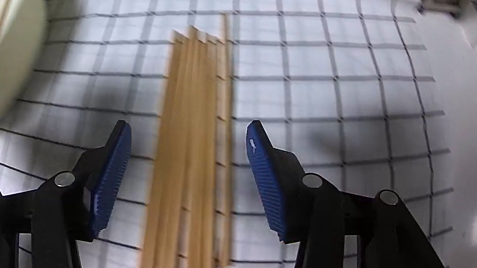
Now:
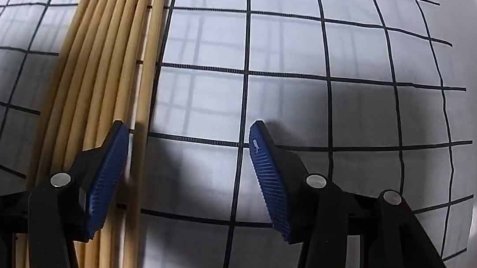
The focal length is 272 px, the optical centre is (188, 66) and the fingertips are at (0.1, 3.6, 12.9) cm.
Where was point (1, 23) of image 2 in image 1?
[96, 90]
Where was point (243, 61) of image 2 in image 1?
[285, 114]
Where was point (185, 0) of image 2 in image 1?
[244, 71]
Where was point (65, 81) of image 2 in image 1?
[171, 136]
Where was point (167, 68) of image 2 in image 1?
[239, 122]
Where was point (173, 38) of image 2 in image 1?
[239, 100]
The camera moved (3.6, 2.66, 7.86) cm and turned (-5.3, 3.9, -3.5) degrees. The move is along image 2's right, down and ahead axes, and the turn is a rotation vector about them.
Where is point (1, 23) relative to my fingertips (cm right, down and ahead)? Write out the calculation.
Match in image 1: (96, 90)
Lens distortion: too large to triangulate
Depth ~ 17.3 cm
Right of the camera ~ -14.7 cm
Down from the camera ~ -3.3 cm
Offset = (right, down, depth) - fingertips = (-14.7, -3.3, 17.3) - (0.1, 3.6, 12.9) = (-14.8, -6.9, 4.4) cm
If I closed now, would that point be between the fingertips? no
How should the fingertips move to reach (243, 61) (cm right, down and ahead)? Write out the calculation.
Match in image 1: (285, 114)
Lens distortion: too large to triangulate
Depth ~ 14.5 cm
Right of the camera = (x - centre x) * depth / focal length = (243 - 188) * 14.5 / 272 = 2.9 cm
Down from the camera = (y - centre y) * depth / focal length = (61 - 66) * 14.5 / 272 = -0.3 cm
Offset = (right, down, depth) - fingertips = (2.9, -0.3, 14.5) - (0.1, 3.6, 12.9) = (2.8, -3.9, 1.6) cm
If I closed now, would that point be between the fingertips? no
